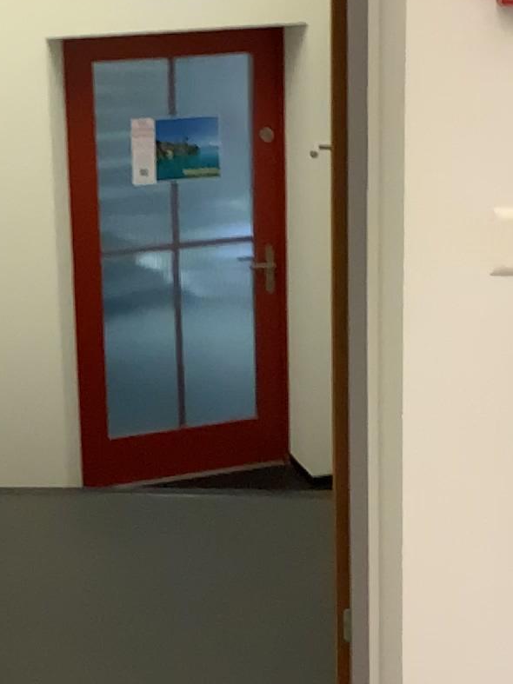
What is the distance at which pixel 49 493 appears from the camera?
4.13 metres

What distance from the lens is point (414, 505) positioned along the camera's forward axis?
1.98 meters

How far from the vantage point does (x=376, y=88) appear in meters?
2.17

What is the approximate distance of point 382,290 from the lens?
7.35ft

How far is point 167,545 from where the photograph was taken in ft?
11.8
